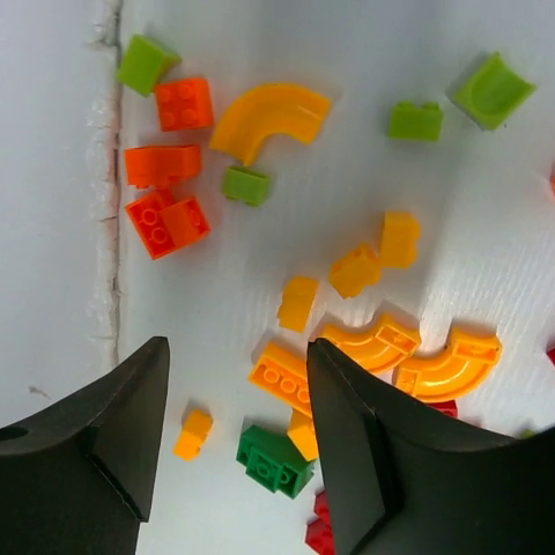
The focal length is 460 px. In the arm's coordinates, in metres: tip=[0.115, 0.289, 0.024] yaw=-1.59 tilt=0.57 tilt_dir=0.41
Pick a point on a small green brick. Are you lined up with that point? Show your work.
Small green brick: at (148, 60)
Where the gripper would land: (262, 304)
Gap right in the picture ≈ -0.038 m
Gap up in the picture ≈ 0.090 m
Picture right, in the arm's axes = (cos(yaw), sin(yaw)) = (cos(-1.59), sin(-1.59)) = (-0.019, -1.000)
Picture up, in the arm's axes = (-sin(yaw), cos(yaw)) = (1.000, -0.019)
Move = gap right * picture right + gap up * picture up = -0.038 * (-0.019, -1.000) + 0.090 * (1.000, -0.019) = (0.091, 0.036) m
Goal = tip + move = (0.115, 0.289) + (0.091, 0.036) = (0.206, 0.325) m
Length of the move = sqrt(0.091^2 + 0.036^2) = 0.098 m
Lined up (within 0.02 m)? 0.098 >= 0.02, so no
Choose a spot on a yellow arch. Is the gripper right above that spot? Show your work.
Yellow arch: at (272, 109)
Where the gripper would land: (262, 304)
Gap right in the picture ≈ 0.004 m
Gap up in the picture ≈ 0.074 m
Picture right, in the arm's axes = (cos(yaw), sin(yaw)) = (cos(-1.59), sin(-1.59)) = (-0.019, -1.000)
Picture up, in the arm's axes = (-sin(yaw), cos(yaw)) = (1.000, -0.019)
Move = gap right * picture right + gap up * picture up = 0.004 * (-0.019, -1.000) + 0.074 * (1.000, -0.019) = (0.074, -0.005) m
Goal = tip + move = (0.115, 0.289) + (0.074, -0.005) = (0.189, 0.284) m
Length of the move = sqrt(0.074^2 + (-0.005)^2) = 0.074 m
Lined up (within 0.02 m)? 0.074 >= 0.02, so no
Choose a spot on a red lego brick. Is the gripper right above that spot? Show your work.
Red lego brick: at (184, 101)
Where the gripper would land: (262, 304)
Gap right in the picture ≈ -0.025 m
Gap up in the picture ≈ 0.078 m
Picture right, in the arm's axes = (cos(yaw), sin(yaw)) = (cos(-1.59), sin(-1.59)) = (-0.019, -1.000)
Picture up, in the arm's axes = (-sin(yaw), cos(yaw)) = (1.000, -0.019)
Move = gap right * picture right + gap up * picture up = -0.025 * (-0.019, -1.000) + 0.078 * (1.000, -0.019) = (0.078, 0.024) m
Goal = tip + move = (0.115, 0.289) + (0.078, 0.024) = (0.193, 0.313) m
Length of the move = sqrt(0.078^2 + 0.024^2) = 0.082 m
Lined up (within 0.02 m)? 0.082 >= 0.02, so no
